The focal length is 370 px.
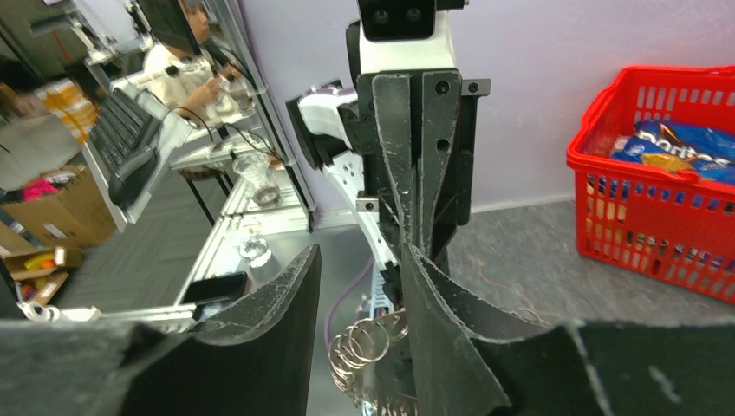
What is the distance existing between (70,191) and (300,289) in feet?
9.987

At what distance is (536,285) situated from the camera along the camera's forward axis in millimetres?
672

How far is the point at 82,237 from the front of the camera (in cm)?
256.6

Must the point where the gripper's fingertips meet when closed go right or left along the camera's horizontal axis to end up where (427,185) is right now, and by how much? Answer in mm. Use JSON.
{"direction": "right", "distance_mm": 35}

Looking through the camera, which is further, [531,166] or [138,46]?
[138,46]

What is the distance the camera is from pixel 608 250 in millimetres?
642

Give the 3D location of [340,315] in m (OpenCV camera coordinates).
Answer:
(-0.050, 0.207, 0.723)

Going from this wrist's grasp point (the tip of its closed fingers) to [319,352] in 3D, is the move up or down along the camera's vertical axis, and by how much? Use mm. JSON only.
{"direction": "down", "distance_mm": 242}

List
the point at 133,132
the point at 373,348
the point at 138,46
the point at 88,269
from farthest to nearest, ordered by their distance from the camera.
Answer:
the point at 138,46 > the point at 88,269 > the point at 133,132 > the point at 373,348

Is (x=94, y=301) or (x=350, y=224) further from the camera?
(x=94, y=301)

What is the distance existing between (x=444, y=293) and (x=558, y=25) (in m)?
0.734

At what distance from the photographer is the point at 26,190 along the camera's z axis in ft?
8.387

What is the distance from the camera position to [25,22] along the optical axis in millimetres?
3815

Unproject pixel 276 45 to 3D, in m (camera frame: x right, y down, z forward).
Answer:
(-0.171, -0.310, 0.705)

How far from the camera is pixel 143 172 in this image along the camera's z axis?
0.569 meters

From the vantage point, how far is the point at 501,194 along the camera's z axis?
2.961 ft

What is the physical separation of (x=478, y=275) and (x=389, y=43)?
58.2 centimetres

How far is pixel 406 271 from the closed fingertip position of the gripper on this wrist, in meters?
0.025

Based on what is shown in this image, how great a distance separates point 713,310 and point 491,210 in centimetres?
40.0

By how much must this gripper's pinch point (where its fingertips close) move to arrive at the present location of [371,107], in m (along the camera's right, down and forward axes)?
(0.005, -0.078, 0.071)

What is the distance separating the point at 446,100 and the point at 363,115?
0.051m

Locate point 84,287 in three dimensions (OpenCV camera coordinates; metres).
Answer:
(-1.748, 0.487, 2.295)

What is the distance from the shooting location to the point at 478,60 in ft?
2.316

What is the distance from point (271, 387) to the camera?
0.228 feet

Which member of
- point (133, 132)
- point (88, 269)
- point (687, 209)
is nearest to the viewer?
point (687, 209)

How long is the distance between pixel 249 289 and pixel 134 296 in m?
1.701

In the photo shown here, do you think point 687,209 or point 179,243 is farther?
point 179,243
